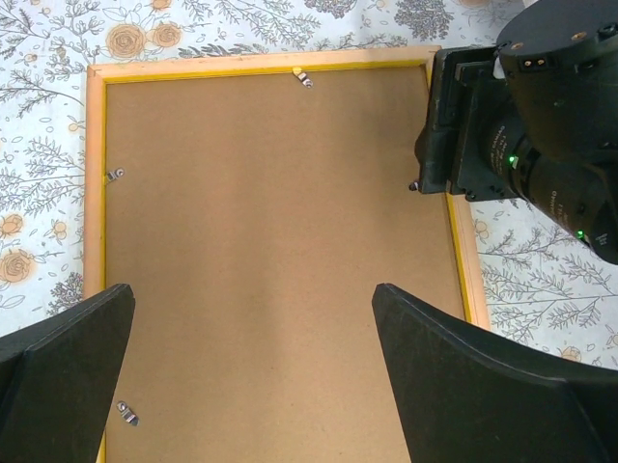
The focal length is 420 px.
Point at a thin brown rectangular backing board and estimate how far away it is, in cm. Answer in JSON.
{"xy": [266, 217], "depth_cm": 37.6}
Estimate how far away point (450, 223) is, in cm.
37.6
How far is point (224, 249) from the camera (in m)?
0.370
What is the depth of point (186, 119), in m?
0.394
